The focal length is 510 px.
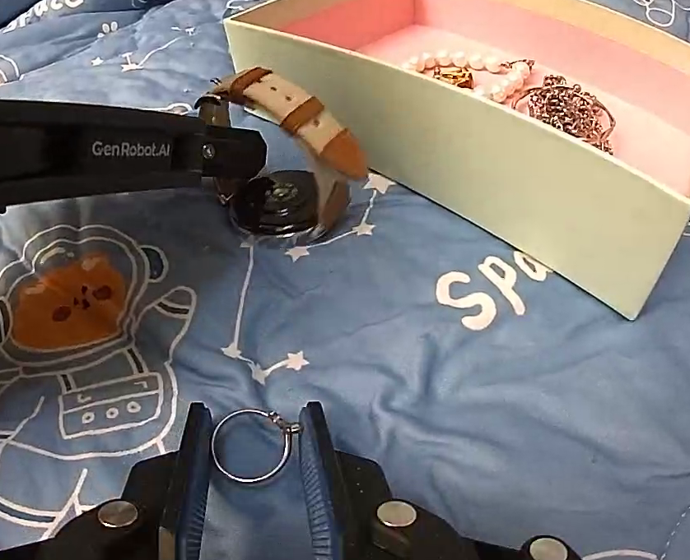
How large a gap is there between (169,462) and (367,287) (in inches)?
3.47

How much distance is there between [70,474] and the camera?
0.113 meters

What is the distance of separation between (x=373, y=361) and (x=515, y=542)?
0.210 ft

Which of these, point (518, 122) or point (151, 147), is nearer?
point (151, 147)

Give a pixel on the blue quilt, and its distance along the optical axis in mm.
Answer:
[501,414], 130 mm

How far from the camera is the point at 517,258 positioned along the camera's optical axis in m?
0.167

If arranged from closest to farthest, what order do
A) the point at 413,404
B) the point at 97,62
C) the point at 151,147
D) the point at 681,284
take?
the point at 151,147 → the point at 413,404 → the point at 681,284 → the point at 97,62

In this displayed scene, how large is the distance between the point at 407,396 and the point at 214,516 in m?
0.059

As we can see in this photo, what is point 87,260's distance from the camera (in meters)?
0.167

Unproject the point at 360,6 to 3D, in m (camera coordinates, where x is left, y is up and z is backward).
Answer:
(-0.014, 0.156, -0.260)

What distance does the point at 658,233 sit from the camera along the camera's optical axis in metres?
0.124

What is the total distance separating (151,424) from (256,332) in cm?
4.1

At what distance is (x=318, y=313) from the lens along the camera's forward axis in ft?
0.505

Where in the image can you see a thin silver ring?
(252, 447)

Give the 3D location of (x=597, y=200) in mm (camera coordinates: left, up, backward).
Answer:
(-75, 23, -134)

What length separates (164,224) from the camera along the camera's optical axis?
0.180m

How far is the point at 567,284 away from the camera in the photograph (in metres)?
0.159

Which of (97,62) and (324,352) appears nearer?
(324,352)

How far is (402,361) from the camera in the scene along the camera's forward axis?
0.465ft
